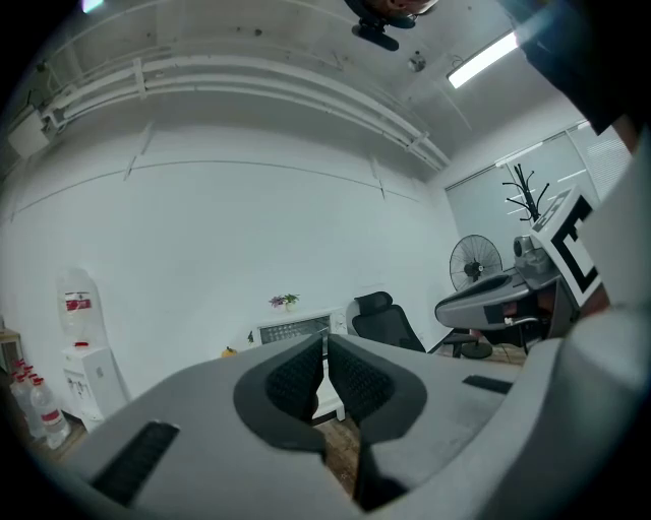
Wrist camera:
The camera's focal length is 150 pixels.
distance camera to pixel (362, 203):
149.1 centimetres
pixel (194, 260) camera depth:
78.9 centimetres
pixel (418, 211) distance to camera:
199.1 centimetres
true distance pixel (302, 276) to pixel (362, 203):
97.6 centimetres
